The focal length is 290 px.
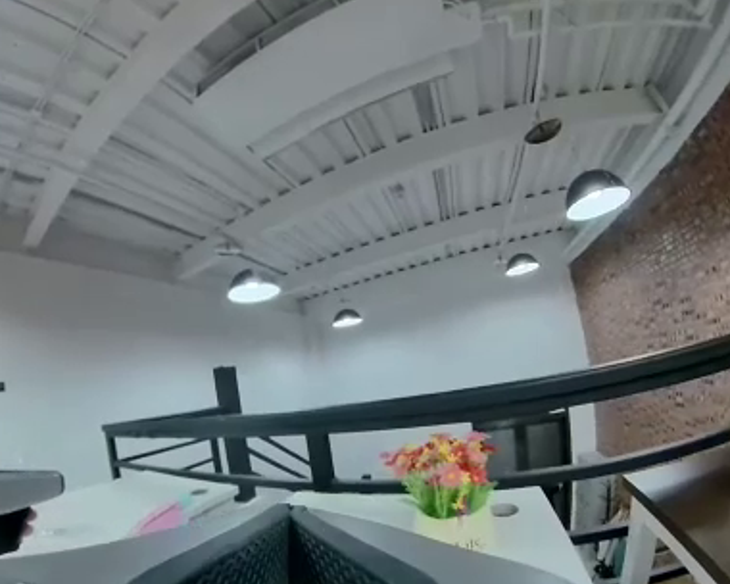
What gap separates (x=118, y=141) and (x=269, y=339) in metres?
3.55

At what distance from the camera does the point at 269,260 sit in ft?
13.66

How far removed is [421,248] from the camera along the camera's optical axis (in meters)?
4.28

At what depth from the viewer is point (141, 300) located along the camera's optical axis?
2.60 metres

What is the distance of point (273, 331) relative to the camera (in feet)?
15.55

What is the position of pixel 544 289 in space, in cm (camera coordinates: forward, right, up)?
(487.2, 307.3, 14.4)

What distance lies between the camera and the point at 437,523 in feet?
1.11

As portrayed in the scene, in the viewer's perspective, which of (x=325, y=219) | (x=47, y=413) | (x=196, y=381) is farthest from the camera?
(x=325, y=219)

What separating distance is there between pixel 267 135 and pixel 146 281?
7.192 feet

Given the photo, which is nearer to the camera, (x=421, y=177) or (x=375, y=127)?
(x=375, y=127)

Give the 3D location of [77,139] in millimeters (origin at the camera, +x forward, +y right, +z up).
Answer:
(1237, -1692, 1099)

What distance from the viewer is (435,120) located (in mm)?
2504

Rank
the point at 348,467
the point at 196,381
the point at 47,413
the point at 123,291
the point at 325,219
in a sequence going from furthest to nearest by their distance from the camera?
the point at 348,467 > the point at 325,219 > the point at 196,381 > the point at 123,291 > the point at 47,413

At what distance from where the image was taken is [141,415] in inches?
84.76

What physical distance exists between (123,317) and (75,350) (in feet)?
2.08

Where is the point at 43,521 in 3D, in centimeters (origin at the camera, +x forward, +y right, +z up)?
(31.7, -86.2, -59.6)

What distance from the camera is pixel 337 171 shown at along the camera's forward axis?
9.091 ft

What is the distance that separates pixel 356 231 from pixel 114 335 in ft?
10.53

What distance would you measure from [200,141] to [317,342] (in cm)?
436.7

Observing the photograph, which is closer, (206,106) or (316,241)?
(206,106)

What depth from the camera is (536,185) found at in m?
3.73

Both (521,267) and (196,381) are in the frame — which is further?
(521,267)

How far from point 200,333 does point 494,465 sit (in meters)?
5.69
